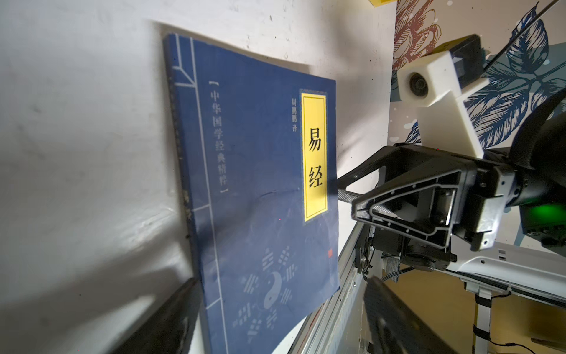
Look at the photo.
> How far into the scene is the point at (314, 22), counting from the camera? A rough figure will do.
About 17 centimetres
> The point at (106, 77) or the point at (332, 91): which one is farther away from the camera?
The point at (332, 91)
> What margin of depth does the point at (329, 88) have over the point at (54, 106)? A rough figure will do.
About 11 centimetres
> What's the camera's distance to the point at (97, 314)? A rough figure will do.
About 7 centimetres
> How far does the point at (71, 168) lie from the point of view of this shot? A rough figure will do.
About 6 centimetres
